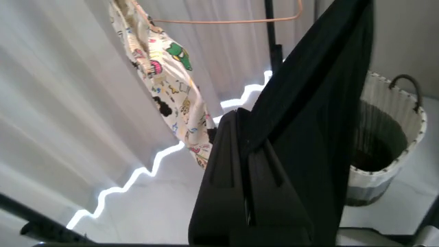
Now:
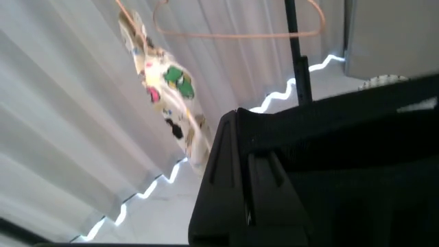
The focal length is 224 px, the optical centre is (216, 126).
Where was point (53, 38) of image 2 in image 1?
[26, 16]
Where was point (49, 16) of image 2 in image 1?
out of view
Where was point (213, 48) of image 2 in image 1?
[192, 37]
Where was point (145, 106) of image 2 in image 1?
[122, 93]
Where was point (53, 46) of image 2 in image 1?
[25, 26]
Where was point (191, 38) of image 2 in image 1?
[170, 25]
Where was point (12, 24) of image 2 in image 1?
out of view
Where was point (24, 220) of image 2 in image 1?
out of view
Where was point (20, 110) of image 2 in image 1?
out of view
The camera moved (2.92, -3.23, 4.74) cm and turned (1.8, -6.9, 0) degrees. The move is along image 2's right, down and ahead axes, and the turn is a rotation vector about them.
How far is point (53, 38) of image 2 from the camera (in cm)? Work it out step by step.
Match in image 1: (26, 16)
Lens distortion: small
Corrected for the turn = (26, 16) rotated by (-1.8, 6.9, 0) degrees = (70, 34)
Parallax in x = 70 - 53 = 17 px
Pixels from centre = 70 - 216 = -146 px
Depth = (focal length * move right - pixels from centre * move ahead) / parallax = (224 * 2.92 - (-146) * 4.74) / 17 = (654.08 - (-692.04)) / 17 = 1346.12 / 17 = 79.2 cm
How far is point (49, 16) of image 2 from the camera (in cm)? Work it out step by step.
Match in image 1: out of view, so can't triangulate
Estimated depth ≈ 74.9 cm
